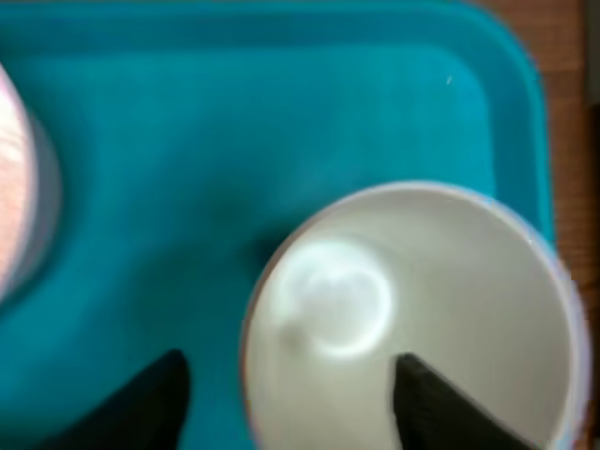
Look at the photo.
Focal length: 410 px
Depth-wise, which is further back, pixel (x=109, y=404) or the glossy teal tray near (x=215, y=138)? glossy teal tray near (x=215, y=138)
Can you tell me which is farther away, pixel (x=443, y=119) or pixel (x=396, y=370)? pixel (x=443, y=119)
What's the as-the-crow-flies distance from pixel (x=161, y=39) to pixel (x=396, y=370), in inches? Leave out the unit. 5.8
